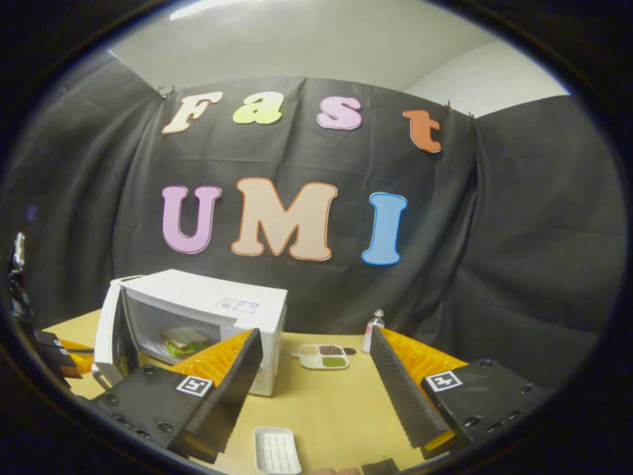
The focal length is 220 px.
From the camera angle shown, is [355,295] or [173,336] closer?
[173,336]

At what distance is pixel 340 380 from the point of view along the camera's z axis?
18.64 inches

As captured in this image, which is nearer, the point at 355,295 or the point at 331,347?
the point at 331,347

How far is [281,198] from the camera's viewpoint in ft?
2.484

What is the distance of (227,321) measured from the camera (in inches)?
14.23

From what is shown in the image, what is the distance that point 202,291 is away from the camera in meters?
0.470

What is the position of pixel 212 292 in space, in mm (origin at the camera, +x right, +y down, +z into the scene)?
(-273, 163, 486)

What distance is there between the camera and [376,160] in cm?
77.8

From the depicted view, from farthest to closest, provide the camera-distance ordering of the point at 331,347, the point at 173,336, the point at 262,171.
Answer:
the point at 262,171 > the point at 331,347 > the point at 173,336

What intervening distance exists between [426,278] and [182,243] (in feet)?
3.385

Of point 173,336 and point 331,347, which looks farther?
point 331,347

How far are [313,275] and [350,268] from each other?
0.464 ft

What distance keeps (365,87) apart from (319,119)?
1.252 ft

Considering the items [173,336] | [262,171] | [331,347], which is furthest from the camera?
[262,171]

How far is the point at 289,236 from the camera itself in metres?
0.758

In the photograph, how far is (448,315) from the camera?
0.753m

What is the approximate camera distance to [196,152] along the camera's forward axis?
2.390 ft

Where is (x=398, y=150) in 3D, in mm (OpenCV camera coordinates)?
(354, -429, 785)

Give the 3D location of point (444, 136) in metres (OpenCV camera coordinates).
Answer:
(0.650, -0.581, 0.799)

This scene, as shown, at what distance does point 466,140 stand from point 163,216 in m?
1.503

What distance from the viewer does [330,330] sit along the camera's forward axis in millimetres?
773

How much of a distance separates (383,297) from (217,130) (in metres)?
1.071

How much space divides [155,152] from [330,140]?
0.837 meters
